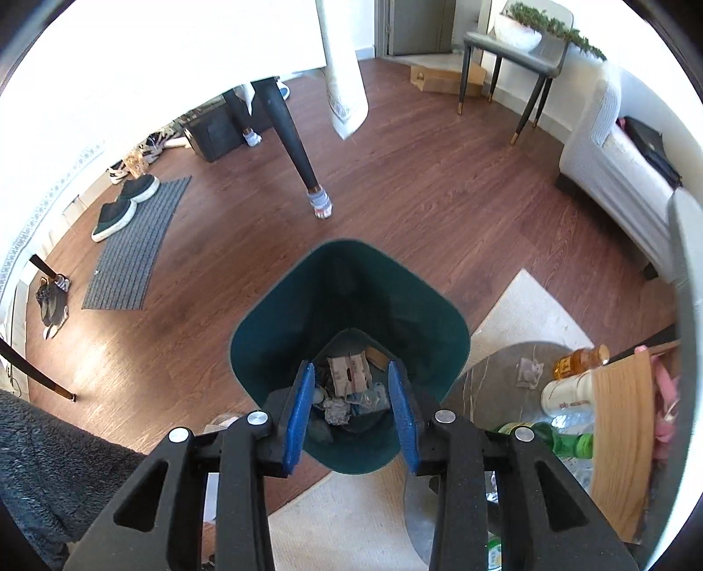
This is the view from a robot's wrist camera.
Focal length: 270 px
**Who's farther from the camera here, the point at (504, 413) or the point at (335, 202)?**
point at (335, 202)

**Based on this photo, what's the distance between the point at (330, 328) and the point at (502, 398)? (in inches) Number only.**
13.7

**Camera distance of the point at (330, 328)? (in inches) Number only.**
20.8

